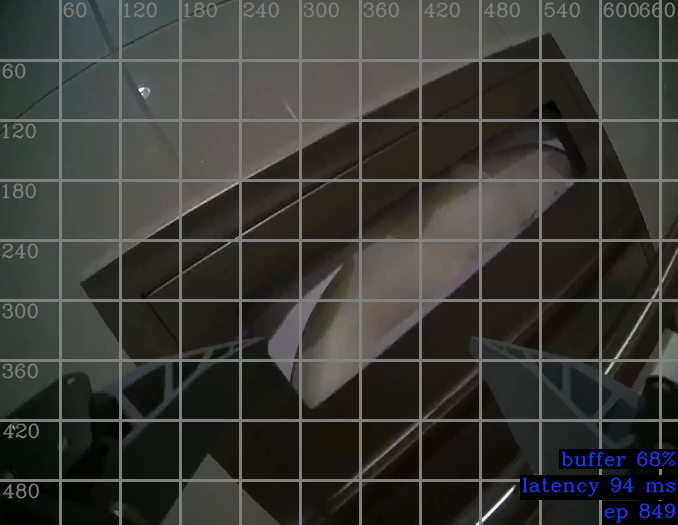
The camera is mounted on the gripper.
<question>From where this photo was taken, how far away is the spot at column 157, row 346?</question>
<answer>0.167 metres</answer>
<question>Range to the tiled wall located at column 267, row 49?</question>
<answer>0.193 metres</answer>
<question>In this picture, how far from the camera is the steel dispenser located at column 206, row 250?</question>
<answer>0.176 metres</answer>
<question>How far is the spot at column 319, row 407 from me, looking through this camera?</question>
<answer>0.188 metres</answer>
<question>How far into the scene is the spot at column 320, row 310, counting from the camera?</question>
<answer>0.197 metres</answer>
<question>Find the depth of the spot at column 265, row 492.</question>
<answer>0.177 metres</answer>
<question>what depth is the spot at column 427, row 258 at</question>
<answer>0.217 metres</answer>
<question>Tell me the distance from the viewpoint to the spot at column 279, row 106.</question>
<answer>0.194 metres</answer>
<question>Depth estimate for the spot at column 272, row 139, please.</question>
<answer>0.192 metres</answer>
